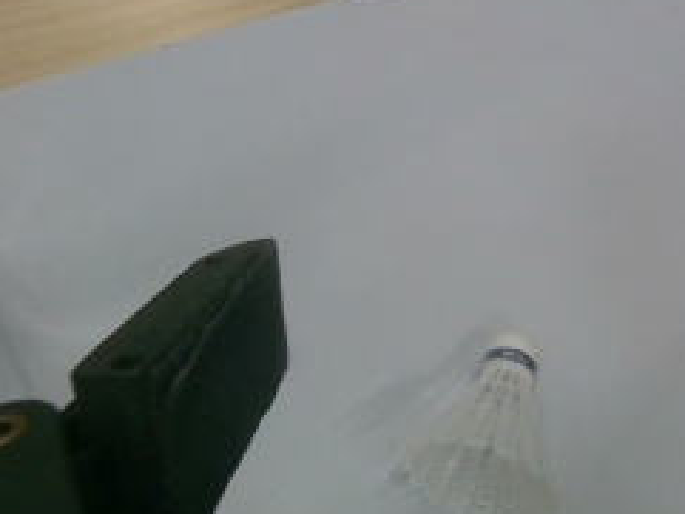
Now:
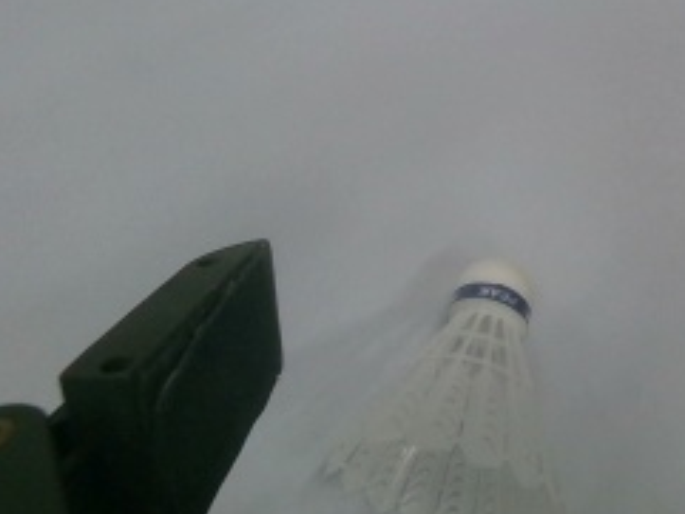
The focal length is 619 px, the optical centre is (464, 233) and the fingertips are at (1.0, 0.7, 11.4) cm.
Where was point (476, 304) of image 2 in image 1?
[500, 362]
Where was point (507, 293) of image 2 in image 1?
[521, 355]
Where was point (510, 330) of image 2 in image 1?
[523, 380]
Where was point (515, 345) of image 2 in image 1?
[526, 390]
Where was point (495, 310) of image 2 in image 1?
[513, 367]
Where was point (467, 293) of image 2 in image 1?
[493, 355]
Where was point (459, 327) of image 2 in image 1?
[488, 377]
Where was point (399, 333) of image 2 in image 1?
[447, 383]
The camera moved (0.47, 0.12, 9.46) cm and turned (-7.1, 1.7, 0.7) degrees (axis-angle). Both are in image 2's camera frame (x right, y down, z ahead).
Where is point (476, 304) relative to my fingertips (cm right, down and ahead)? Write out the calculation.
In image 1: (500, 362)
Lens distortion: small
With the camera's turn undone = (500, 362) rotated by (7.1, -1.7, -0.7) degrees = (482, 283)
Disparity in y = 283 - 304 = -21 px
Pixels from centre = 283 - 233 = 50 px
Depth = (focal length * move down - pixels from centre * move ahead) / disparity = (619 * 0.12 - 50 * 9.46) / (-21) = (74.28 - 473) / (-21) = -398.72 / (-21) = 19.0 cm
Right of the camera = (x - centre x) * depth / focal length = (476 - 464) * 19.0 / 619 = 0.4 cm
Down from the camera = (y - centre y) * depth / focal length = (304 - 233) * 19.0 / 619 = 2.2 cm
From the fingertips = (right, down, depth) - fingertips = (0.4, 2.2, 19.0) - (1.0, 0.7, 11.4) = (-0.6, 1.5, 7.6) cm
Between the fingers? no
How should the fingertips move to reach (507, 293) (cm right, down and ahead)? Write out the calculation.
In image 1: (521, 355)
Lens distortion: small
With the camera's turn undone = (521, 355) rotated by (7.1, -1.7, -0.7) degrees = (503, 276)
Disparity in y = 276 - 293 = -17 px
Pixels from centre = 276 - 233 = 43 px
Depth = (focal length * move down - pixels from centre * move ahead) / disparity = (619 * 0.12 - 43 * 9.46) / (-17) = (74.28 - 406.78) / (-17) = -332.5 / (-17) = 19.6 cm
Right of the camera = (x - centre x) * depth / focal length = (507 - 464) * 19.6 / 619 = 1.4 cm
Down from the camera = (y - centre y) * depth / focal length = (293 - 233) * 19.6 / 619 = 1.9 cm
From the fingertips = (right, down, depth) - fingertips = (1.4, 1.9, 19.6) - (1.0, 0.7, 11.4) = (0.4, 1.2, 8.2) cm
Between the fingers? no
